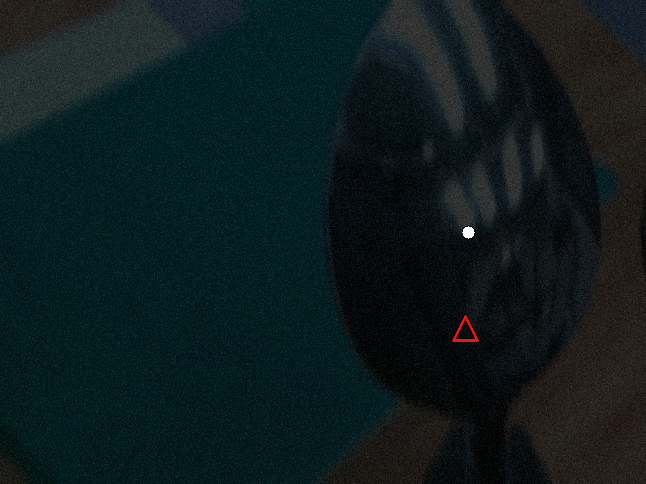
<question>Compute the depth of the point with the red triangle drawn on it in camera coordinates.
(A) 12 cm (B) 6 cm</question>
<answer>A</answer>
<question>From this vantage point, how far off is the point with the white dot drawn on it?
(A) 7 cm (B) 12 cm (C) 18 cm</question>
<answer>B</answer>
